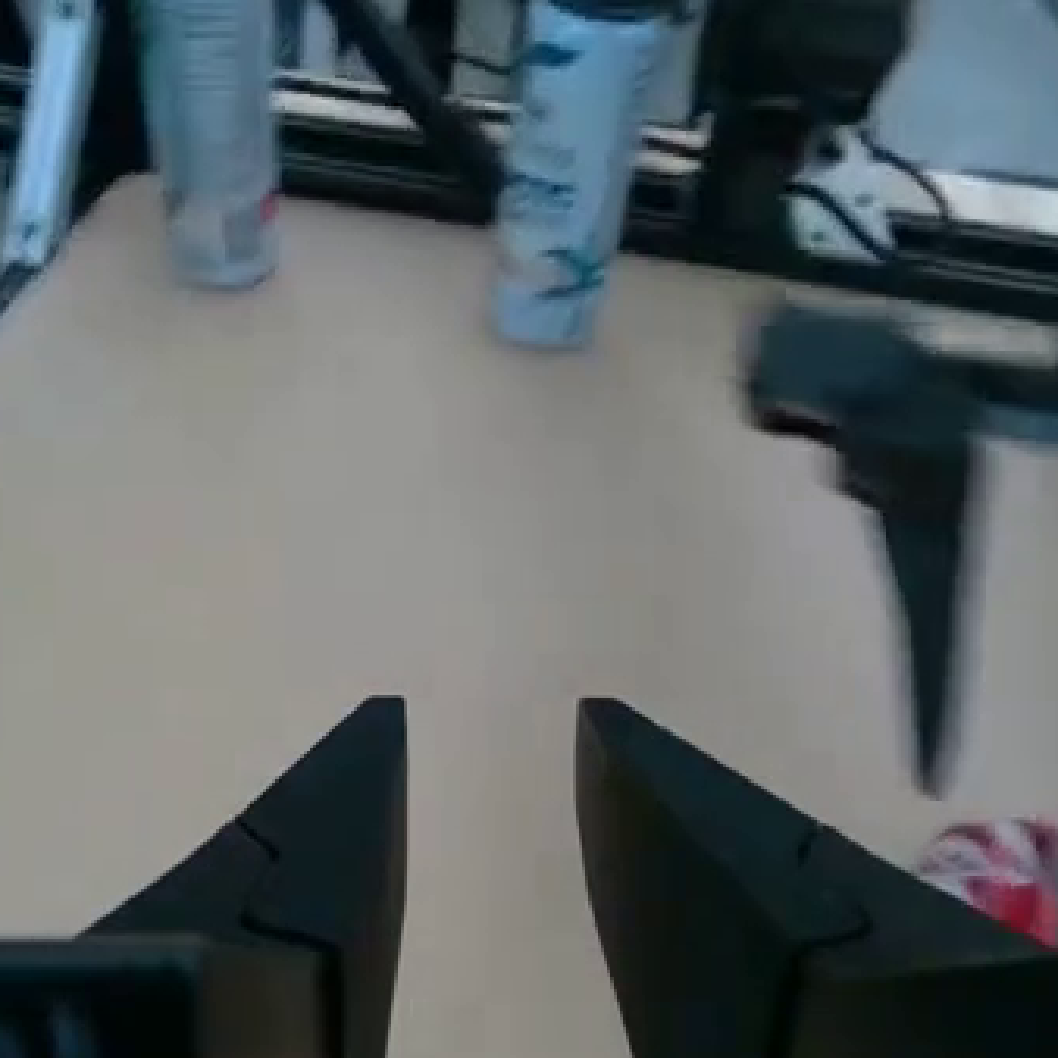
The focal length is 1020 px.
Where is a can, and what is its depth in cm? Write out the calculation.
Pixel: (186, 89)
Opposite edges: (152, 145), (277, 141)
Span in the image = √((277 - 152)² + (145 - 141)²) = 125 px
True span ≈ 5.8 cm
Distance from the camera = focal length · true span / span in the image = 1020 · 5.8 / 125 = 47.3 cm
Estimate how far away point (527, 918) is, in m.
0.297
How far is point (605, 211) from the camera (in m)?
0.448
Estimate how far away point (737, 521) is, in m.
0.428
